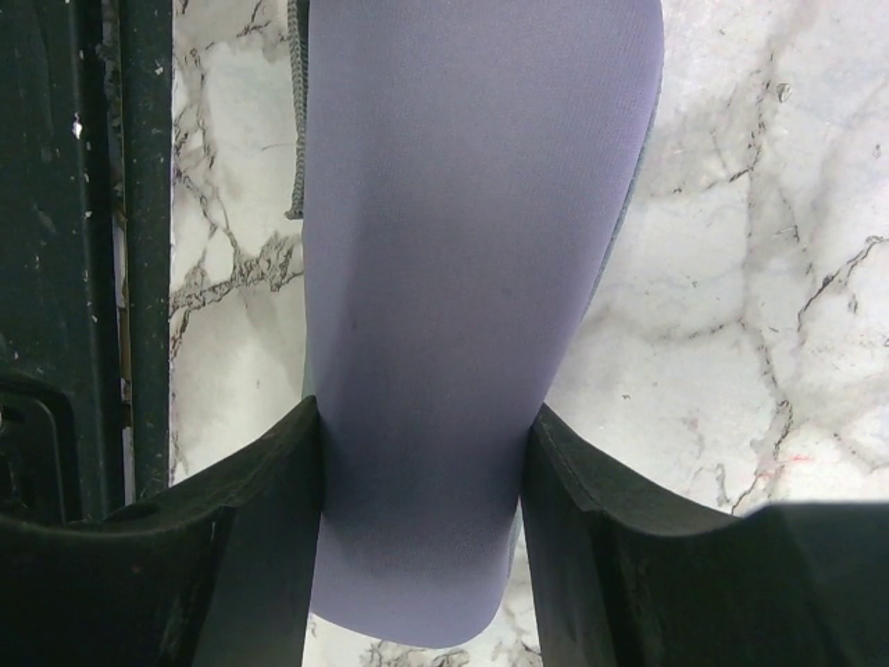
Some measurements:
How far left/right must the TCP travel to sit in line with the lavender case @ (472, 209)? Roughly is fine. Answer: Right 1cm.
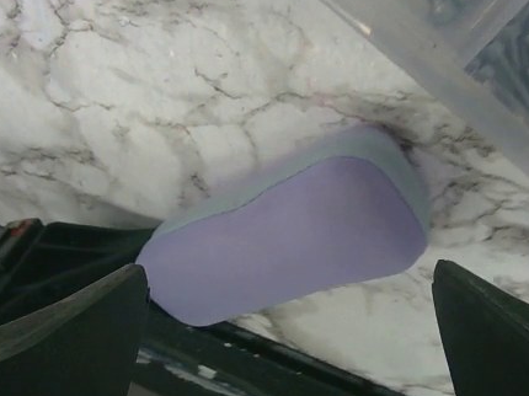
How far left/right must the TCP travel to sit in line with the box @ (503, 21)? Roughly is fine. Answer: Right 8cm.
